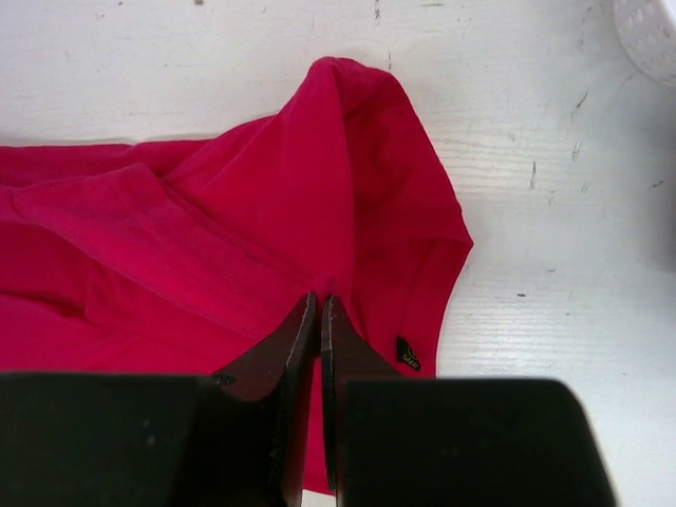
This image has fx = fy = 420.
### What's the camera's distance to the spot at (222, 242)?
242 millimeters

### Which one is deeper in the image, the spot at (640, 265) or the spot at (3, 217)?
the spot at (3, 217)

### Roughly how much farther back than the spot at (277, 466) is the spot at (490, 315)?
186 millimeters

### How far away does the spot at (270, 353) sit from the point where this was shot?
91 millimeters

